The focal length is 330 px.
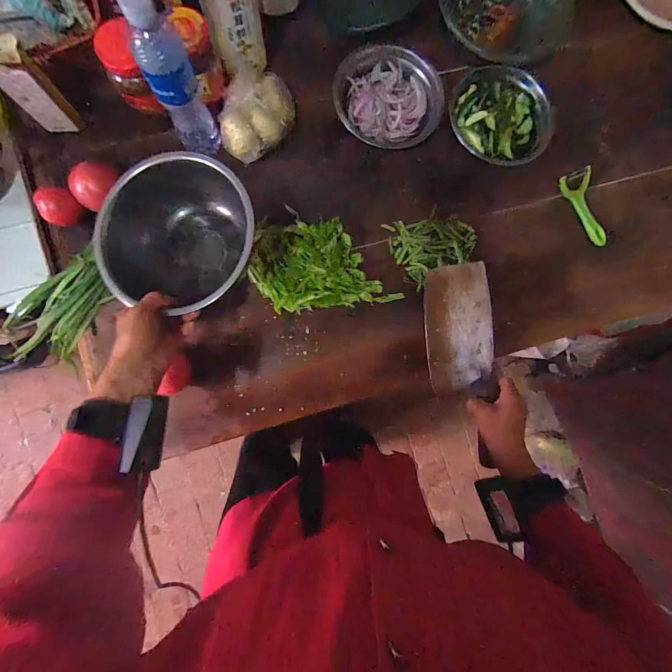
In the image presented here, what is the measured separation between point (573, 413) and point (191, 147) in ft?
4.506

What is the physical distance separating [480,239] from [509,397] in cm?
34.2

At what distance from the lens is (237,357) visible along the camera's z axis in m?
0.556

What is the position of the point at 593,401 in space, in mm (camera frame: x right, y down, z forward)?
(843, 213, 1072)

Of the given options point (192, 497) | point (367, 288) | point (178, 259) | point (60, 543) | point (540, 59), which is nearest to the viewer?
point (60, 543)

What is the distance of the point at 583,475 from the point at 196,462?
4.499 ft

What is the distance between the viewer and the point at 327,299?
56.0cm

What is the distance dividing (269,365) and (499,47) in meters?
0.727

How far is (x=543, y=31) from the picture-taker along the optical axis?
0.611 meters

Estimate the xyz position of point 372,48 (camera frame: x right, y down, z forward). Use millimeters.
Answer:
(62, -489, 556)

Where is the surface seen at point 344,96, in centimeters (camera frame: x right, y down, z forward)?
(1.5, -41.4, 56.6)

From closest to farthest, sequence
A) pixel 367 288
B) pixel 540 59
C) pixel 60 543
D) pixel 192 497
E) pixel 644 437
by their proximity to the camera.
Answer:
pixel 60 543, pixel 367 288, pixel 540 59, pixel 644 437, pixel 192 497

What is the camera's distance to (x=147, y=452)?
310 millimetres

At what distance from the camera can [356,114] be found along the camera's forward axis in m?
0.564

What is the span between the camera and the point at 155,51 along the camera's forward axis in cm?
38.7

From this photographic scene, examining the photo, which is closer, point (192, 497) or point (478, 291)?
point (478, 291)

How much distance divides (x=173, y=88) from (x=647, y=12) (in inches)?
35.15

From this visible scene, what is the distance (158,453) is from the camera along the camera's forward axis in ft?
1.054

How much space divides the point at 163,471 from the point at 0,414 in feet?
2.129

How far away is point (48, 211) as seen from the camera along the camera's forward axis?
495 millimetres

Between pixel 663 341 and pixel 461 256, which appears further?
pixel 663 341

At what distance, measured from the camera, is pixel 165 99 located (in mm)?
430

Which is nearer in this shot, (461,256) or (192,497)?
(461,256)
